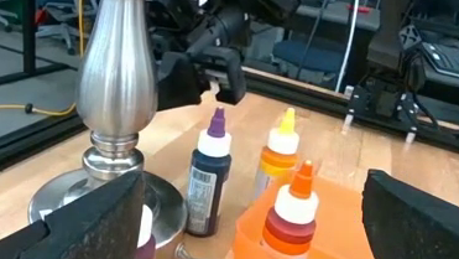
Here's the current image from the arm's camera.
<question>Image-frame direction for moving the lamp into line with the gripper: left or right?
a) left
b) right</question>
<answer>b)</answer>
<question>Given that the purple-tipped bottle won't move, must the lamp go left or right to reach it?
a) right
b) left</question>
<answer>a)</answer>
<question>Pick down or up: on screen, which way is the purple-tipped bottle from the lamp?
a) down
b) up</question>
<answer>a)</answer>
